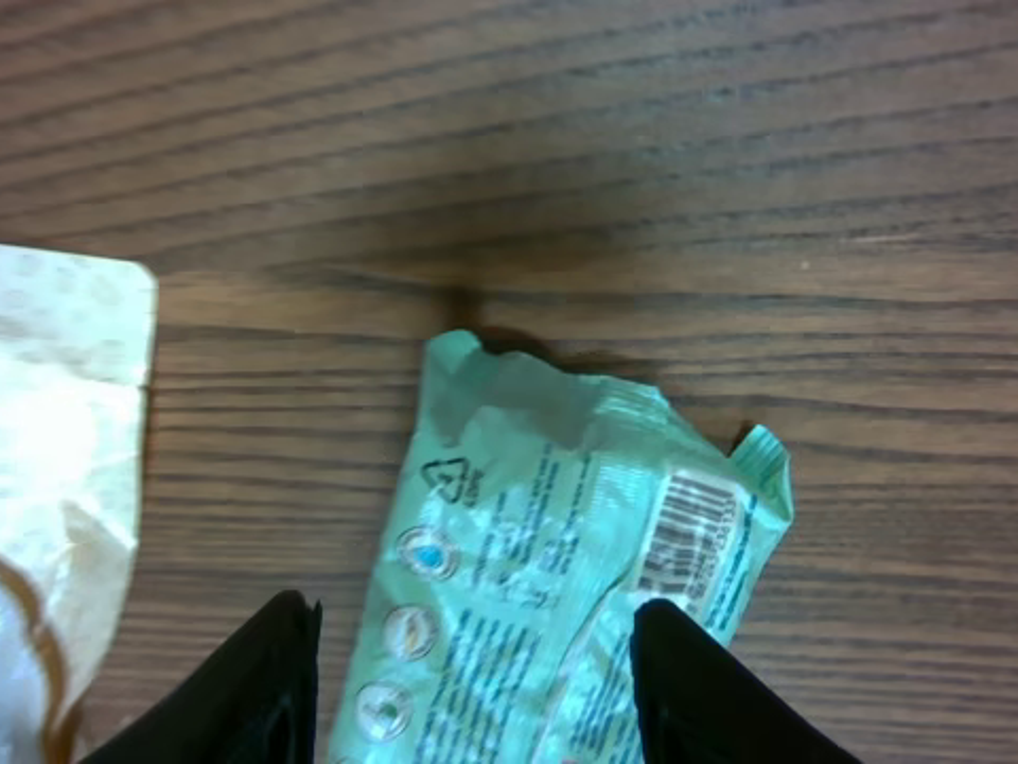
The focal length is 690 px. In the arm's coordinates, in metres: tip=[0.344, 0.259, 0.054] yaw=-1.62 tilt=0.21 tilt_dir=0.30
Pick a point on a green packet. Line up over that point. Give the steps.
Green packet: at (575, 512)
Going straight down, the gripper lands at: (505, 530)
Error right in the image ≈ 0.013 m
Error up in the image ≈ 0.004 m
Image right, in the arm's axes = (cos(yaw), sin(yaw)) = (cos(-1.62), sin(-1.62)) = (-0.049, -0.999)
Image up, in the arm's axes = (-sin(yaw), cos(yaw)) = (0.999, -0.049)
Move = error right × image right + error up × image up = 0.013 × (-0.049, -0.999) + 0.004 × (0.999, -0.049) = (0.003, -0.013) m
New position = tip + move = (0.344, 0.259) + (0.003, -0.013) = (0.347, 0.246) m
Length of the move = √(0.003² + (-0.013)²) = 0.013 m
Lined up before moving (within 0.02 m)? 0.013 < 0.02, so yes
